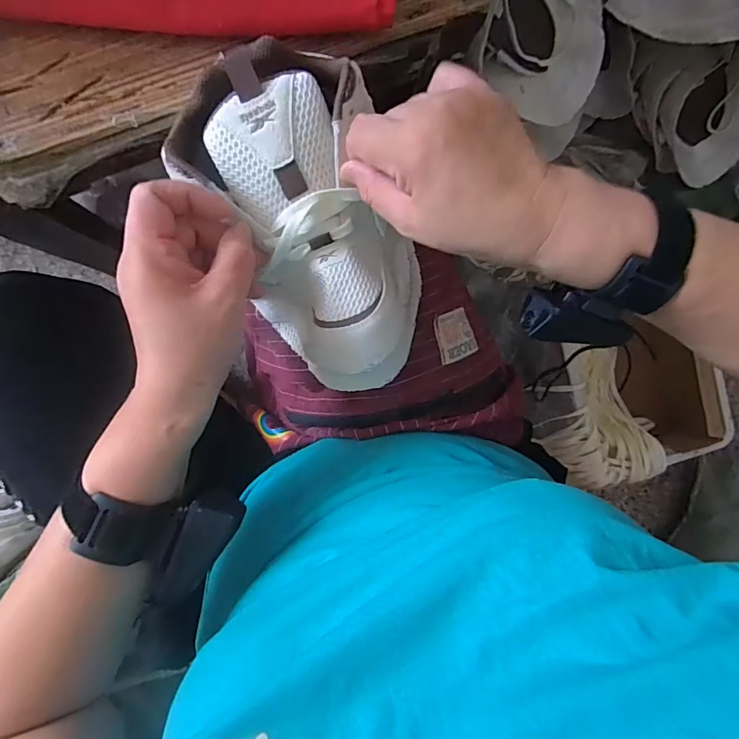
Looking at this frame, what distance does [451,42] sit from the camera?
38.0 centimetres

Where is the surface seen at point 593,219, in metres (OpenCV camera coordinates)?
(0.117, -0.079, 0.245)

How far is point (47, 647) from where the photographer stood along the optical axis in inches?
9.79

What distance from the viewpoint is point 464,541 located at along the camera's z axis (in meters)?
0.23

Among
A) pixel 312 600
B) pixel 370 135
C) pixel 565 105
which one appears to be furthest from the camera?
pixel 565 105

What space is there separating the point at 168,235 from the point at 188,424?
107 millimetres

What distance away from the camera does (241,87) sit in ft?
0.91

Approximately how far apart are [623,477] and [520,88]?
551 millimetres

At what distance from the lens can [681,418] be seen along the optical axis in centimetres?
73.8

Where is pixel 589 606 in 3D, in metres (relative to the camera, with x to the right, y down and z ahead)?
(0.093, 0.101, 0.198)

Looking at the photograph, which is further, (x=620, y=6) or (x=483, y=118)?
(x=620, y=6)

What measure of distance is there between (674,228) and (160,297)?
279 millimetres

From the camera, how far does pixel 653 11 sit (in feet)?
1.62

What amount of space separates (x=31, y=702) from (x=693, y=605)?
32.2cm

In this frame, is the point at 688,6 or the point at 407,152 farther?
the point at 688,6

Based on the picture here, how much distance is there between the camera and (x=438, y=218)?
9.96 inches

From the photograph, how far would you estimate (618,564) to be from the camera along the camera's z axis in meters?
0.21

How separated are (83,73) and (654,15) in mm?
556

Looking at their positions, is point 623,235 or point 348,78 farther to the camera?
point 348,78

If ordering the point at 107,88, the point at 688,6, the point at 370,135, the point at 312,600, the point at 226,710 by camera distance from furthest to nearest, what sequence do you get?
1. the point at 688,6
2. the point at 107,88
3. the point at 370,135
4. the point at 312,600
5. the point at 226,710

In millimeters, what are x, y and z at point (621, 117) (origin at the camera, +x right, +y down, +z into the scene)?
(383, -383, 710)

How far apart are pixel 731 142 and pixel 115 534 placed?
91.5 cm

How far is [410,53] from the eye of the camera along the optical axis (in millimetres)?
363
